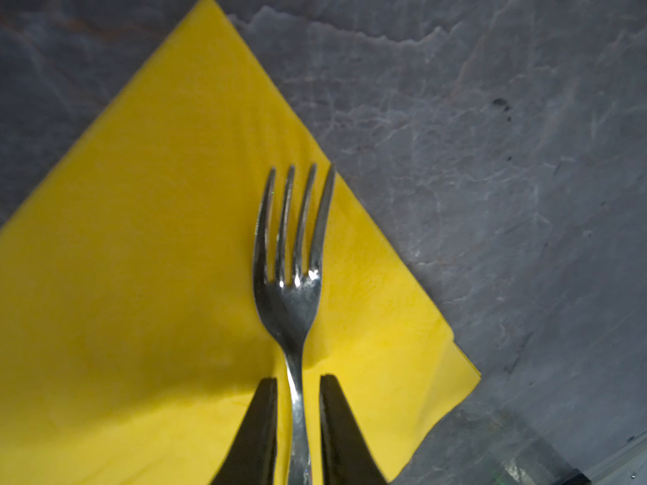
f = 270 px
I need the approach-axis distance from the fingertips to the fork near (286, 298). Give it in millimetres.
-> 9 mm.
